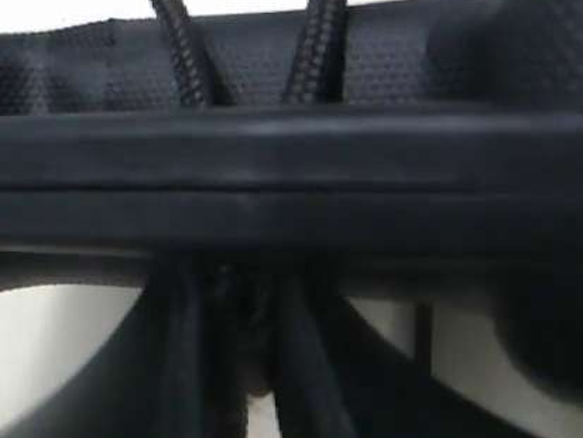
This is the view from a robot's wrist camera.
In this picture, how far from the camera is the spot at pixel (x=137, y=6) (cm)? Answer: Approximately 38.3 cm
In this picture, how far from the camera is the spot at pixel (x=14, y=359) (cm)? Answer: Approximately 31.8 cm
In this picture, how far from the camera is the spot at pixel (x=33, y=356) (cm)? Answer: Approximately 31.6 cm
